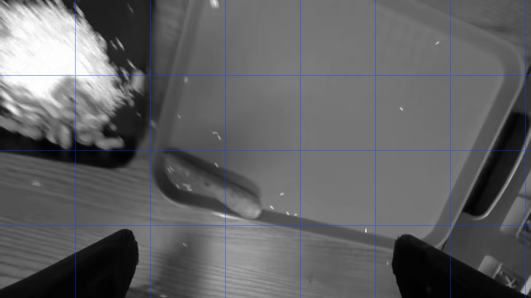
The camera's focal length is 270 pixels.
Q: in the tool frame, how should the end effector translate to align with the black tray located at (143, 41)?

left: 12.6 cm and up: 5.1 cm

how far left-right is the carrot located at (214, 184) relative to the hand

left: 5.8 cm

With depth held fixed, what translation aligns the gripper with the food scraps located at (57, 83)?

left: 21.1 cm and up: 1.4 cm

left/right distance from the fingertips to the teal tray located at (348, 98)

right: 10.0 cm

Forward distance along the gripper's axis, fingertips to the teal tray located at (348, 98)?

24.9 cm

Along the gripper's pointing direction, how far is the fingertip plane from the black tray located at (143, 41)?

22.6 cm

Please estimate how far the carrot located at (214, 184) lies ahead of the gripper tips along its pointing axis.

18.5 cm

